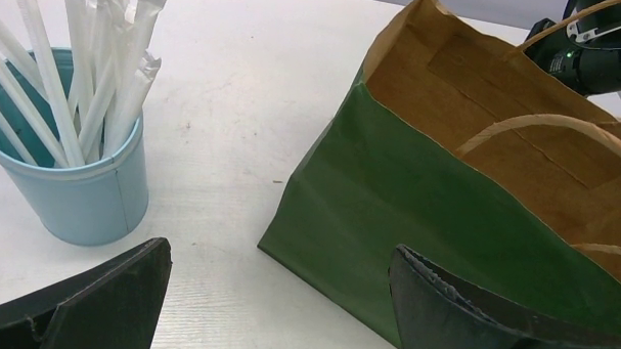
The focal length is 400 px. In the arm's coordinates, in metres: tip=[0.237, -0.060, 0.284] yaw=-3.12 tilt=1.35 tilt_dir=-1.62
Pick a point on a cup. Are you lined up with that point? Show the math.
Cup: pixel (92, 204)
Where the gripper would land if lowered vertically: (206, 341)
Offset right in the picture ≈ -0.106 m
Offset up in the picture ≈ 0.084 m
Picture right, in the arm's axes = (cos(yaw), sin(yaw)) = (cos(-3.12), sin(-3.12)) = (-1.000, -0.022)
Picture up, in the arm's axes = (-sin(yaw), cos(yaw)) = (0.022, -1.000)
Move = offset right · picture right + offset up · picture up = -0.106 · (-1.000, -0.022) + 0.084 · (0.022, -1.000) = (0.108, -0.082) m
Goal = tip + move = (0.237, -0.060) + (0.108, -0.082) = (0.345, -0.142) m
Length of the move = √(0.108² + (-0.082)²) = 0.136 m
Lined up (within 0.02 m)? 0.136 ≥ 0.02, so no
